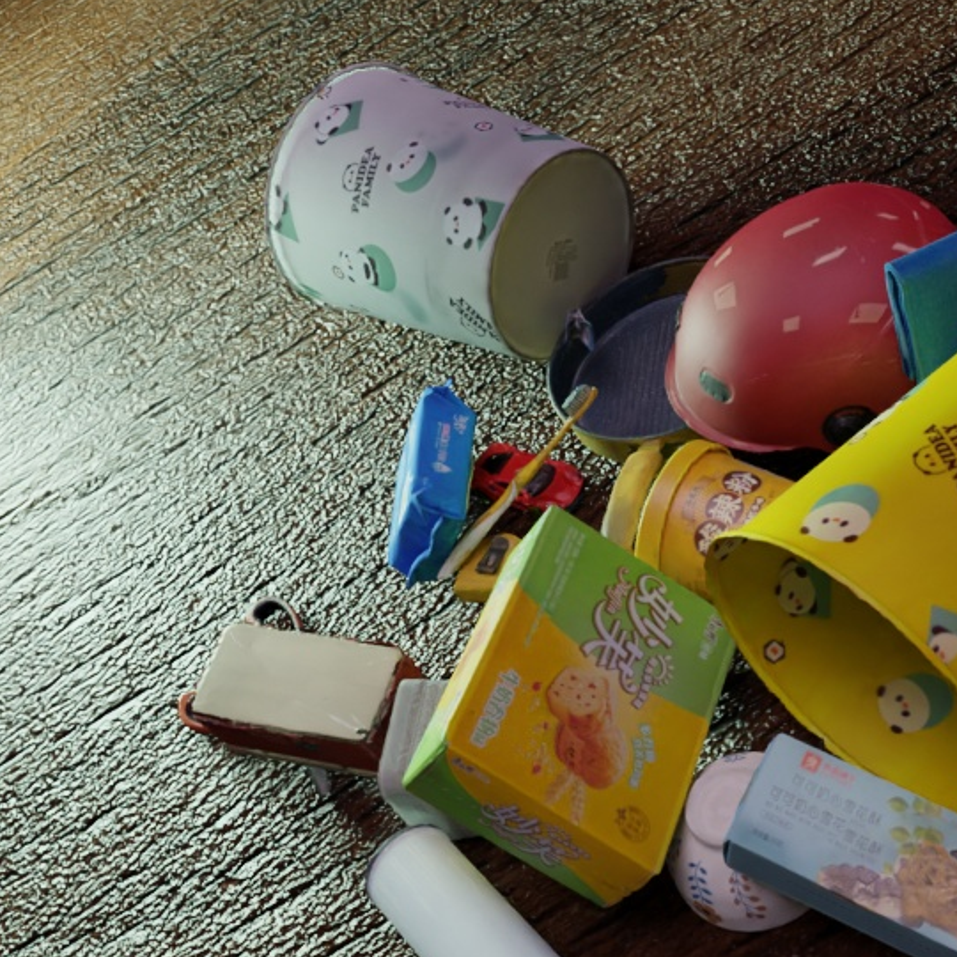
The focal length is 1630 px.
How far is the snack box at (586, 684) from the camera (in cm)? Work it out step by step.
Edge pixels: (652, 567), (513, 856)
Real span: about 20.5 cm
Span in pixels = sqrt((652 - 513)^2 + (856 - 567)^2) = 321 px
Distance = focal length * real span / span in pixels = 1630 * 20.5 / 321 = 104.1 cm
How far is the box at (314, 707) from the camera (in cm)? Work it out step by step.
Edge pixels: (181, 697), (384, 739)
Real span: about 15.4 cm
Span in pixels = sqrt((384 - 181)^2 + (739 - 697)^2) = 207 px
Distance = focal length * real span / span in pixels = 1630 * 15.4 / 207 = 121.3 cm
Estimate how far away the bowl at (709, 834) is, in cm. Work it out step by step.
Edge pixels: (711, 762), (759, 932)
Real span: about 11.0 cm
Span in pixels = sqrt((759 - 711)^2 + (932 - 762)^2) = 177 px
Distance = focal length * real span / span in pixels = 1630 * 11.0 / 177 = 101.3 cm
